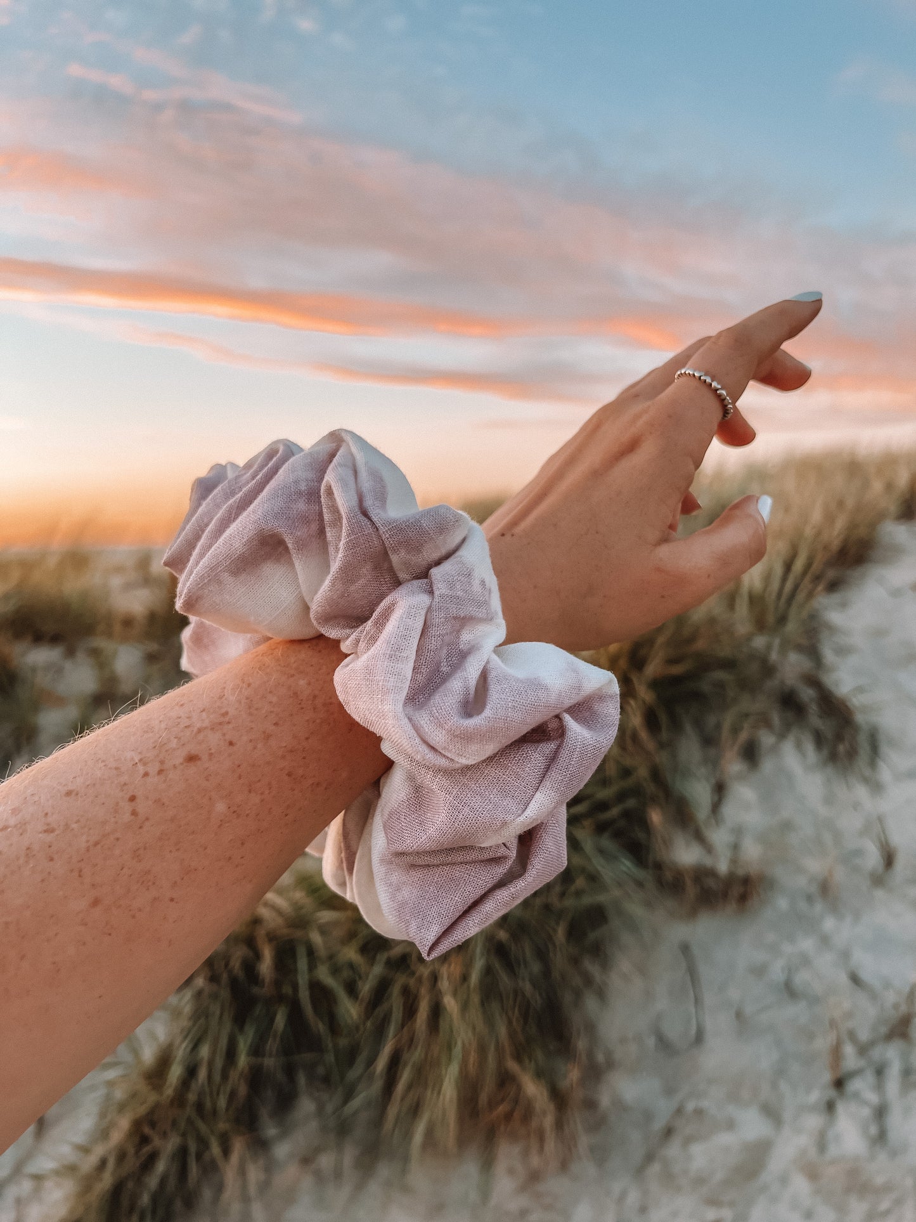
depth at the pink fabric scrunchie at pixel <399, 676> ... 314 mm
